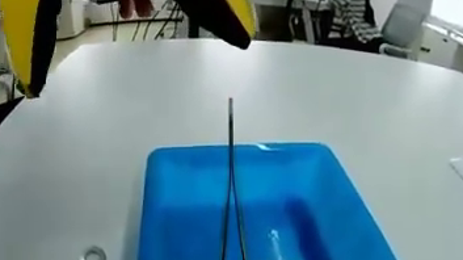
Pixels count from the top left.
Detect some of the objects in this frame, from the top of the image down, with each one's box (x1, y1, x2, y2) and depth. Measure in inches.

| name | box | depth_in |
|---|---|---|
| gray office chair | [379, 4, 424, 60] | 66.7 |
| white cabinet | [418, 28, 459, 68] | 90.8 |

